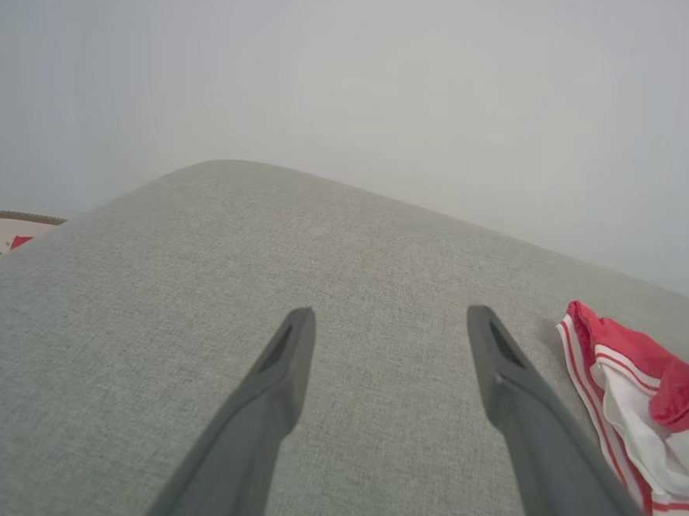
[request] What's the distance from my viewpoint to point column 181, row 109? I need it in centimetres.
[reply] 66.5 cm.
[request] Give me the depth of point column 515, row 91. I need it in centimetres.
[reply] 53.5 cm.
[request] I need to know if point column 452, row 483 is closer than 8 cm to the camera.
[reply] No.
